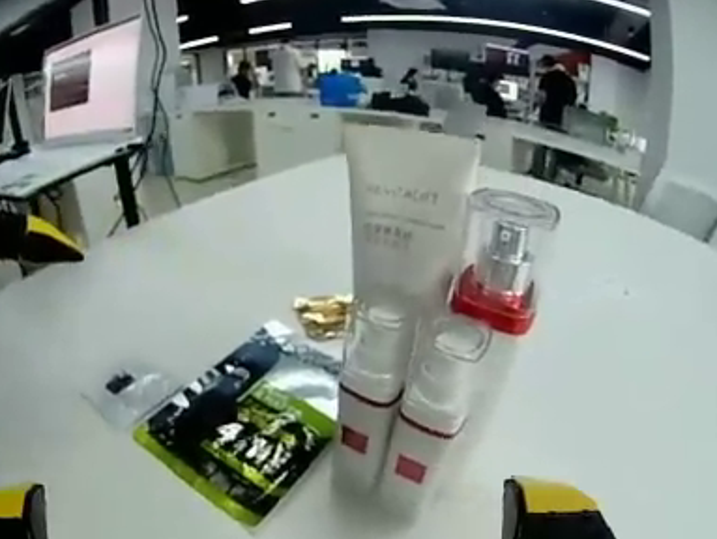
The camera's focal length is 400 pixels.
black-and-green sachet position in the image: (238,422)
pixel (555,141) range from camera: 234.8 centimeters
